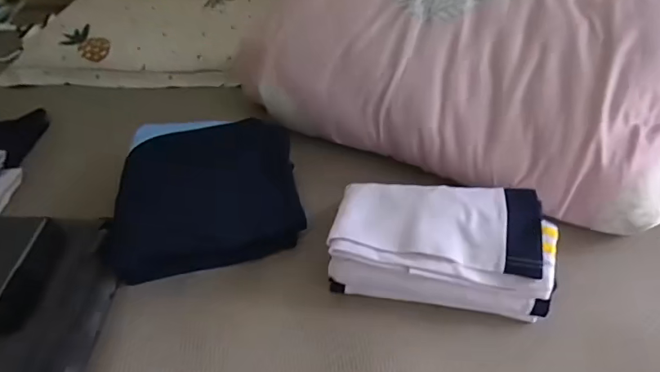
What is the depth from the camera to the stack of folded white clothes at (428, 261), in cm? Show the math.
Edges: (326, 243), (555, 256)
Physical size parallel to the image plane ≈ 28.6 cm
Size in pixels = sqrt((555 - 326)^2 + (256 - 243)^2) = 229 px
Focal length ≈ 420 px
Distance = focal length * physical size / size in pixels = 420 * 28.6 / 229 = 52.5 cm
